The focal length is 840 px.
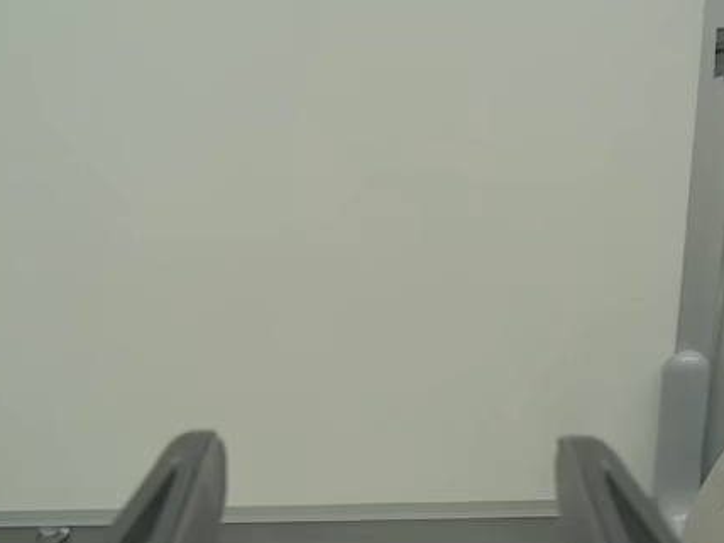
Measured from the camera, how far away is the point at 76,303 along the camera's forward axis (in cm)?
74.0

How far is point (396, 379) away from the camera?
739 mm

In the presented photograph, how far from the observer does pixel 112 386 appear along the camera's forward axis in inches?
30.24

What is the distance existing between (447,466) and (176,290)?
296 millimetres

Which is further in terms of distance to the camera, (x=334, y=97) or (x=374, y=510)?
(x=374, y=510)

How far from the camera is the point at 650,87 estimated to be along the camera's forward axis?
0.637m

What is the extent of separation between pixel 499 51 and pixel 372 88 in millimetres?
98

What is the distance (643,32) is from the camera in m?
0.626

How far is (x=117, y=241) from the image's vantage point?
71.7 cm

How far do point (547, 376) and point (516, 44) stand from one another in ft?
0.906

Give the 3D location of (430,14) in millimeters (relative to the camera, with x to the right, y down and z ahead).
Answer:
(51, -185, 635)

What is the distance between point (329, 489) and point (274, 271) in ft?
0.749

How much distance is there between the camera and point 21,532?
0.921 m

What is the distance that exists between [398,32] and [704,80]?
0.749 feet

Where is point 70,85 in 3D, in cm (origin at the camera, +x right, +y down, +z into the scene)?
(-22.9, -14.5, 67.5)

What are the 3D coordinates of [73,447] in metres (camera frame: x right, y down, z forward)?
(-0.282, 0.172, 0.796)

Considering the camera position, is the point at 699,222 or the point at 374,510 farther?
the point at 374,510

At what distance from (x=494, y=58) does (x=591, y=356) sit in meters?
0.260

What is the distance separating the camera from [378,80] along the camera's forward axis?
0.654m

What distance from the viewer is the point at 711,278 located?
68.2 centimetres
